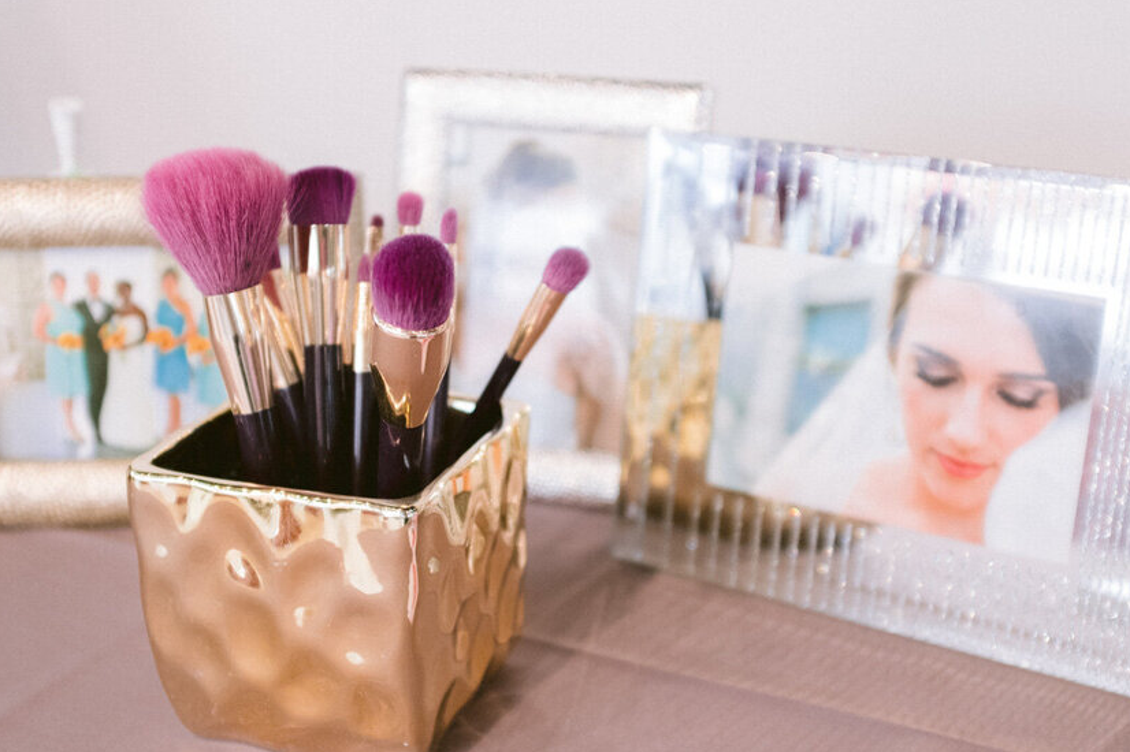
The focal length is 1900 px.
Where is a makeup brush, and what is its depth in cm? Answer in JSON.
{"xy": [227, 272], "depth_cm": 56.0}
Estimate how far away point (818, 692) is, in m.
0.63
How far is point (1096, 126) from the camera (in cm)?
86.2
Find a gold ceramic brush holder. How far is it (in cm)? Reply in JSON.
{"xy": [329, 598], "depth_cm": 55.6}
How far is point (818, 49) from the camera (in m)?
0.90
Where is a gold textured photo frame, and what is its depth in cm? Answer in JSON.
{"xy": [538, 211], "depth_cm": 74.1}
